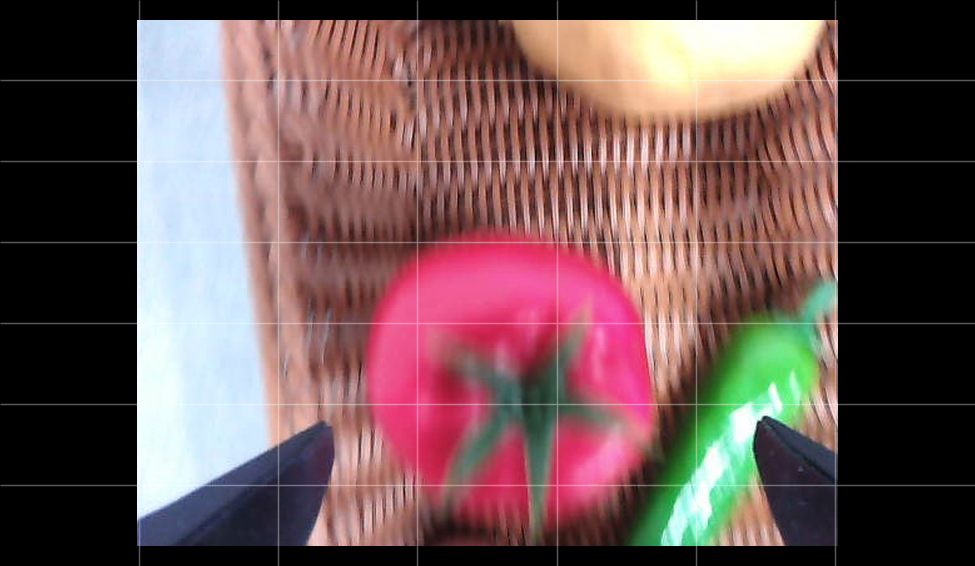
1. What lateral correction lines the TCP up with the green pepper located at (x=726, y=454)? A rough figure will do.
Roughly 6 cm right for the green pepper located at (x=726, y=454).
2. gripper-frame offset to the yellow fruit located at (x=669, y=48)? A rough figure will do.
3 cm right, 8 cm up and 7 cm forward in the gripper frame.
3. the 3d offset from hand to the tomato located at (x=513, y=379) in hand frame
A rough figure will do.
The fingertips need to go 1 cm left, 0 cm up and 2 cm forward.
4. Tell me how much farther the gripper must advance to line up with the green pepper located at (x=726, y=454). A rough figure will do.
Estimated 5 cm.
